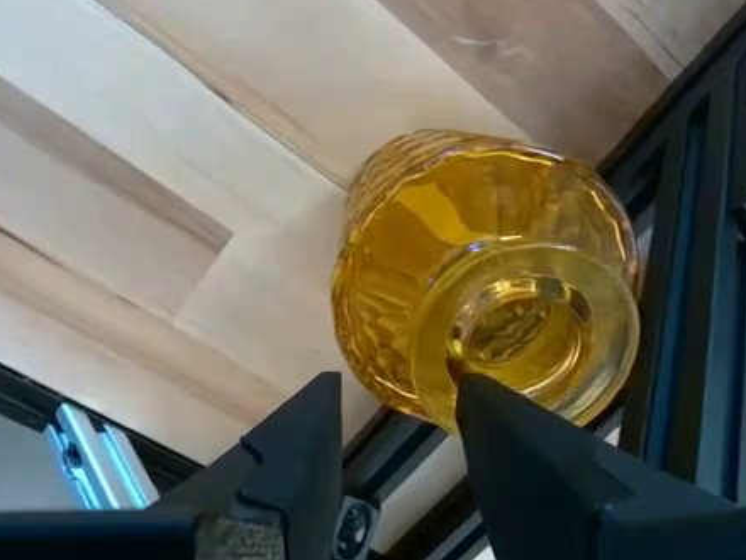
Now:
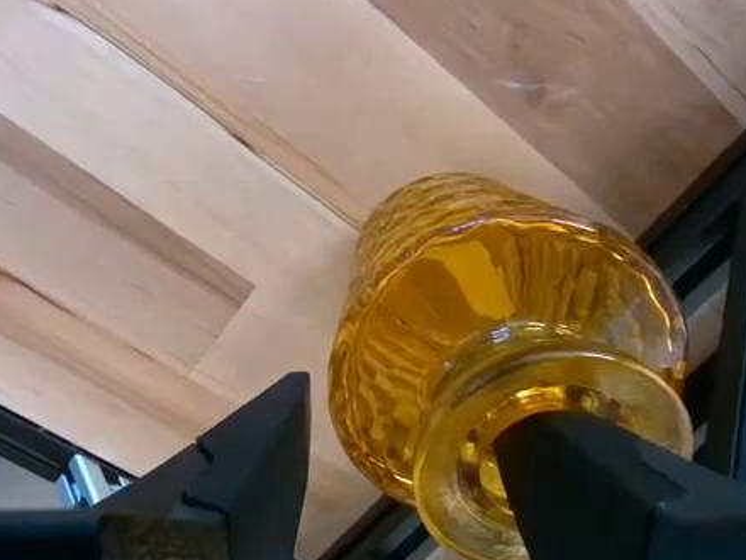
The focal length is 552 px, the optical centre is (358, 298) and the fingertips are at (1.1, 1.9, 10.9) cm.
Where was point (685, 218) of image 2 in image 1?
[622, 162]
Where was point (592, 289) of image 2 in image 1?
[548, 204]
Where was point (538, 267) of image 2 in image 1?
[497, 191]
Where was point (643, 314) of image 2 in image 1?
[597, 221]
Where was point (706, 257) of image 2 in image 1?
[636, 198]
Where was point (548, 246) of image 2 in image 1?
[505, 172]
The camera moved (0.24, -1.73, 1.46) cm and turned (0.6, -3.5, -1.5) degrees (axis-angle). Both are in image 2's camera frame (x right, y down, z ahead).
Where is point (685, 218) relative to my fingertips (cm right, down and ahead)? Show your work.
Match in image 1: (622, 162)
Lens distortion: small
Without the rotation = (622, 162) rotated by (-0.6, 3.5, 1.5) degrees = (668, 171)
Shift in y = 171 - 218 = -47 px
Pixels from centre = 171 - 298 = -127 px
Depth = (focal length * move down - pixels from centre * move ahead) / shift = (552 * (-1.73) - (-127) * 1.46) / (-47) = (-954.96 - (-185.42)) / (-47) = -769.54 / (-47) = 16.4 cm
Right of the camera = (x - centre x) * depth / focal length = (685 - 358) * 16.4 / 552 = 9.7 cm
Down from the camera = (y - centre y) * depth / focal length = (218 - 298) * 16.4 / 552 = -2.4 cm
From the fingertips = (right, down, depth) - fingertips = (9.7, -2.4, 16.4) - (1.1, 1.9, 10.9) = (8.6, -4.3, 5.5) cm
Would the fingertips close on that exact spot? no
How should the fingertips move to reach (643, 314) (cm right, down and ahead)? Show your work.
Match in image 1: (597, 221)
Lens distortion: small
Without the rotation = (597, 221) rotated by (-0.6, 3.5, 1.5) degrees = (640, 232)
Shift in y = 232 - 314 = -82 px
Pixels from centre = 232 - 298 = -66 px
Depth = (focal length * move down - pixels from centre * move ahead) / shift = (552 * (-1.73) - (-66) * 1.46) / (-82) = (-954.96 - (-96.36)) / (-82) = -858.6 / (-82) = 10.5 cm
Right of the camera = (x - centre x) * depth / focal length = (643 - 358) * 10.5 / 552 = 5.4 cm
Down from the camera = (y - centre y) * depth / focal length = (314 - 298) * 10.5 / 552 = 0.3 cm
From the fingertips = (right, down, depth) - fingertips = (5.4, 0.3, 10.5) - (1.1, 1.9, 10.9) = (4.3, -1.6, -0.4) cm
Would the fingertips close on that exact spot? maybe
